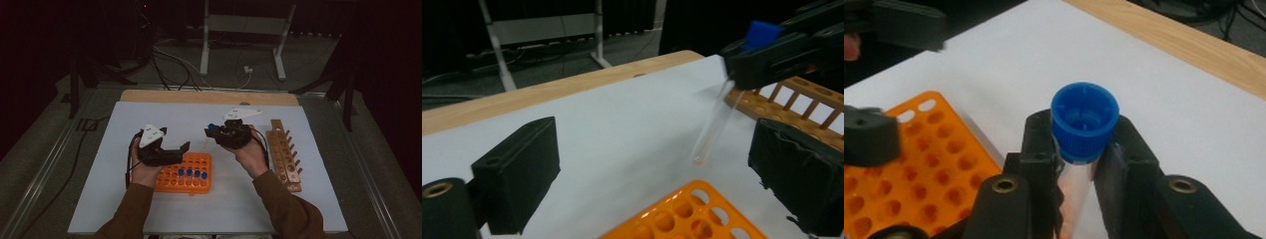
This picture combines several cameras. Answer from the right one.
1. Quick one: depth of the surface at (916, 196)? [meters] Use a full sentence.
Relative to the camera, the surface at (916, 196) sits at a depth of 0.237 meters.
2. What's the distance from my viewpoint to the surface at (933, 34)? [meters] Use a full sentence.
Measured from the camera, the surface at (933, 34) is 0.183 meters away.
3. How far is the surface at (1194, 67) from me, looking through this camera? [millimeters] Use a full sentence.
The estimated depth of the surface at (1194, 67) from the camera is 409 millimeters.
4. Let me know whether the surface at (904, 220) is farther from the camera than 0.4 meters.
No
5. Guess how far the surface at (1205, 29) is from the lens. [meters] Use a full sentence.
The z-distance from the camera to the surface at (1205, 29) is 1.507 meters.
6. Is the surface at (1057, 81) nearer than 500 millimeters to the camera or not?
Yes
